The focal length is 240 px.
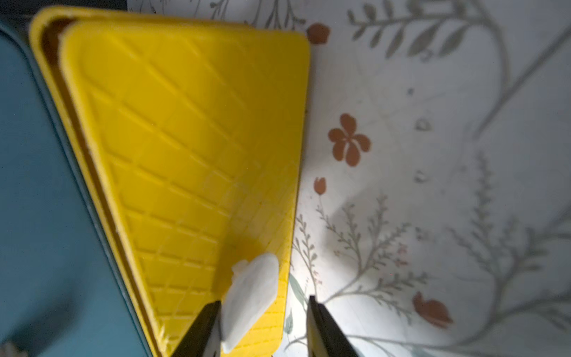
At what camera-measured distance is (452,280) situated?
2.92 inches

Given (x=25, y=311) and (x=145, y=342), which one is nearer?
(x=25, y=311)

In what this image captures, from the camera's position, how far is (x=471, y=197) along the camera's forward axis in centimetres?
6.5

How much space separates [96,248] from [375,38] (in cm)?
11.0

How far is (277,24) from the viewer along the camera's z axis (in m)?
0.093

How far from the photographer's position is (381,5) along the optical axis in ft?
0.219

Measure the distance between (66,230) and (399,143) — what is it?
0.107 meters

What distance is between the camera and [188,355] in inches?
2.32

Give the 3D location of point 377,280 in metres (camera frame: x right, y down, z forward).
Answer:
(0.035, 0.037, 0.094)

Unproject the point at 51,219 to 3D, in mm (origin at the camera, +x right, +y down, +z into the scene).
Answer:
(-71, 12, 66)

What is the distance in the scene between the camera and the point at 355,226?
0.094 m

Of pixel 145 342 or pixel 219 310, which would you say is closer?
pixel 219 310

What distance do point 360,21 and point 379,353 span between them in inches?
4.69

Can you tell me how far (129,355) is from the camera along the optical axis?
0.350ft

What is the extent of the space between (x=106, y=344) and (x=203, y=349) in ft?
0.217

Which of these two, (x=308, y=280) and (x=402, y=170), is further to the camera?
(x=308, y=280)

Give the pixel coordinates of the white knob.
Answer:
[251, 294]

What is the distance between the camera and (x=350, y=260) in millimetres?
101
